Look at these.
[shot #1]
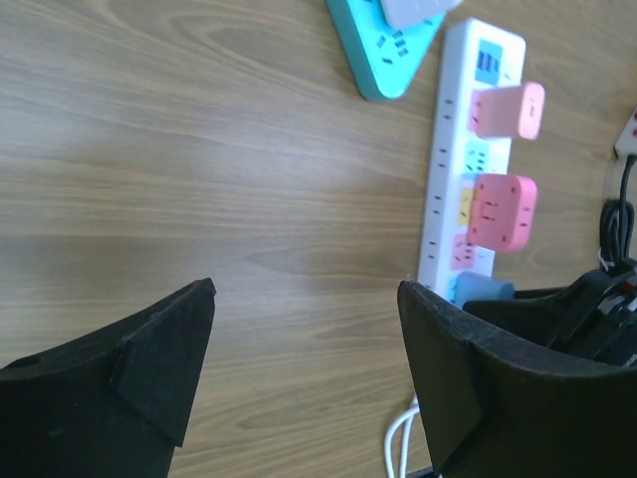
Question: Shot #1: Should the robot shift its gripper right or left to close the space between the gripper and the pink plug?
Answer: right

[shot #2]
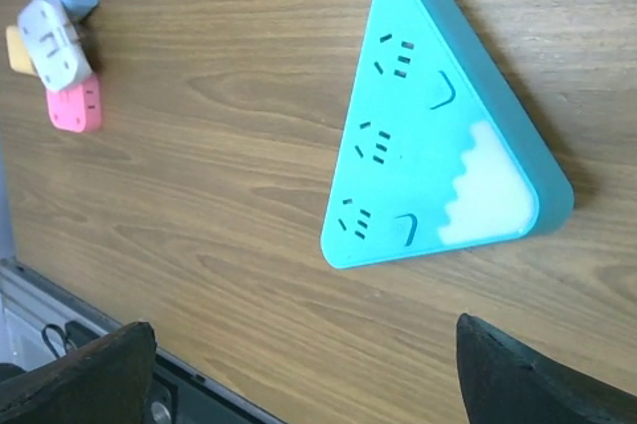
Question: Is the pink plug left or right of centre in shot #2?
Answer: left

